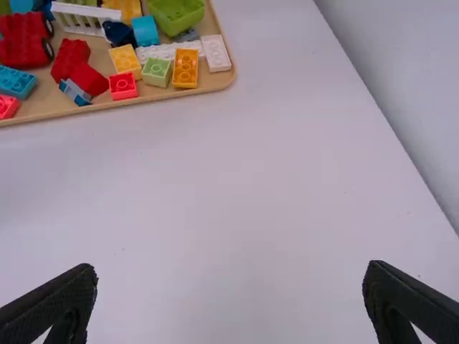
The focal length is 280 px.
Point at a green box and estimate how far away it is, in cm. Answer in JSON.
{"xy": [176, 16], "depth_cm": 42.2}
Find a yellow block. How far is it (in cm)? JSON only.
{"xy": [123, 55], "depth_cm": 38.1}
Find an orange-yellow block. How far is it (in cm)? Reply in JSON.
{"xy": [187, 57], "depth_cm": 39.3}
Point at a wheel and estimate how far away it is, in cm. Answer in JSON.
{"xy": [48, 49], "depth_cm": 38.3}
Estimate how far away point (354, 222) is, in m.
0.333
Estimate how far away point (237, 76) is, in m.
0.416
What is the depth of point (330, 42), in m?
0.466
